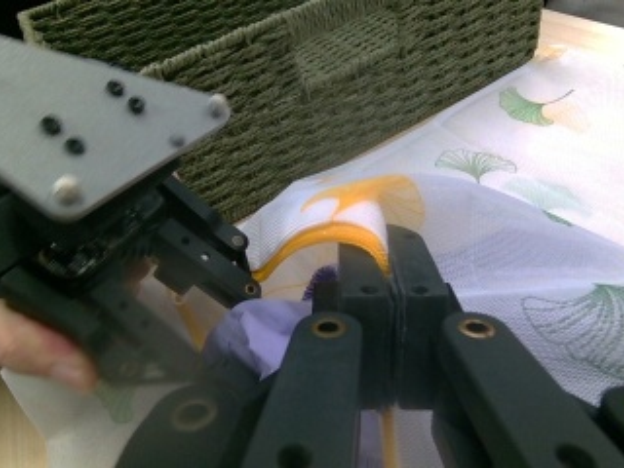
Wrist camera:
Out of the spot at column 498, row 121 and the spot at column 507, row 332, which is closer in? the spot at column 507, row 332
Which is closest to the camera between the spot at column 80, row 379 and the spot at column 377, row 225? the spot at column 377, row 225
What is the depth value of the spot at column 572, row 141? 289 millimeters
